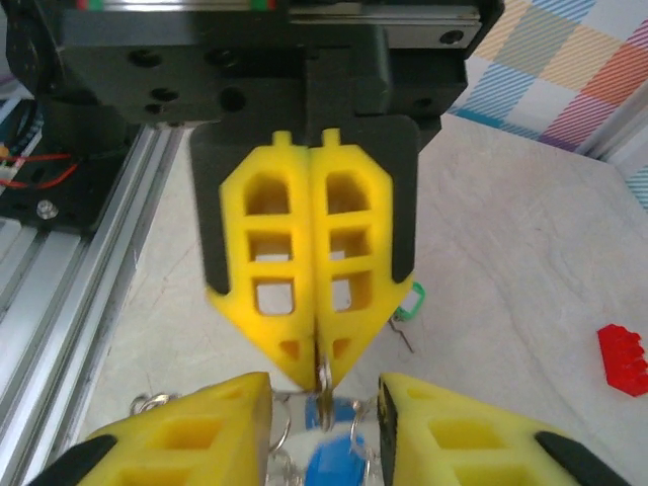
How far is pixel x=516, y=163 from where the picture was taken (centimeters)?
59.8cm
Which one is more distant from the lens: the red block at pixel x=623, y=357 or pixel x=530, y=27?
pixel x=530, y=27
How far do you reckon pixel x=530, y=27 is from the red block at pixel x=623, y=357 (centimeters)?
47.5cm
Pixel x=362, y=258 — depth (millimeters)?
94mm
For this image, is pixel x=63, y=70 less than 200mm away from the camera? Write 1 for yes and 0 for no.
0
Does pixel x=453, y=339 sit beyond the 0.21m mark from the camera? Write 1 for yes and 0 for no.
1
